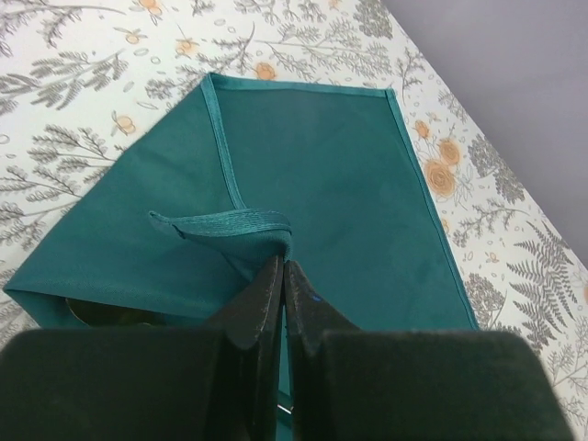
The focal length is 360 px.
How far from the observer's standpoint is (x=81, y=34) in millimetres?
252

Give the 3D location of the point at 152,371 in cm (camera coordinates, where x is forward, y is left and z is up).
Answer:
(3.1, 1.2, -1.3)

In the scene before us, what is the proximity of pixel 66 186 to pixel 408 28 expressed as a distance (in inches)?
17.23

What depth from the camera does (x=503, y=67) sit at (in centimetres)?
40.4

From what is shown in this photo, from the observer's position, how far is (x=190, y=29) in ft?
0.959

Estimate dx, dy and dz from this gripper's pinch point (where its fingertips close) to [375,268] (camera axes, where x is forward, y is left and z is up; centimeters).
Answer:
(13.7, -7.2, -1.8)

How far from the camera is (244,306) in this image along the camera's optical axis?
94 millimetres

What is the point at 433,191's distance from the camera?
347 millimetres

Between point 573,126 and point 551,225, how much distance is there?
0.111 m

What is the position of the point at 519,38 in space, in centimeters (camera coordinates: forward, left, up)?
(38.2, -25.0, 19.9)

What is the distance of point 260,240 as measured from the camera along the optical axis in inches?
5.65

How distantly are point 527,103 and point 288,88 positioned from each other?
288mm

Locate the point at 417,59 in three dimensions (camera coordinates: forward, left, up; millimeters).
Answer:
(410, -150, 189)

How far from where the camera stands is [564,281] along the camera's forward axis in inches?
15.23

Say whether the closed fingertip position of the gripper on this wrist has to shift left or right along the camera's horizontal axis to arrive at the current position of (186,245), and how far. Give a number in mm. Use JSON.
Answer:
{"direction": "left", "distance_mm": 61}

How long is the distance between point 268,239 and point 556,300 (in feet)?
1.225

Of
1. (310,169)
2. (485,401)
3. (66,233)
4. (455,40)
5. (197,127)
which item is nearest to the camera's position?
(485,401)

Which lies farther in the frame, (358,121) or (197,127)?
(358,121)

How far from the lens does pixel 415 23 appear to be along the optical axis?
44.7cm

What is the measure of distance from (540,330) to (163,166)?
0.373 m

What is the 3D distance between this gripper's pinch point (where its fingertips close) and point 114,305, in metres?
0.104

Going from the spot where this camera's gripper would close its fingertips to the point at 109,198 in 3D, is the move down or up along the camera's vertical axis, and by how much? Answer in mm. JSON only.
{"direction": "up", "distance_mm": 33}

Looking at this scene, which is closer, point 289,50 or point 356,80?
point 289,50

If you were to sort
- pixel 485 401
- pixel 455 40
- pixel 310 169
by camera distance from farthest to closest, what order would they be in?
pixel 455 40, pixel 310 169, pixel 485 401

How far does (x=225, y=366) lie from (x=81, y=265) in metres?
0.189

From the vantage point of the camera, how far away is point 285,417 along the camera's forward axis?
0.716 ft

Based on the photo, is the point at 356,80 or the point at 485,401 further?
the point at 356,80
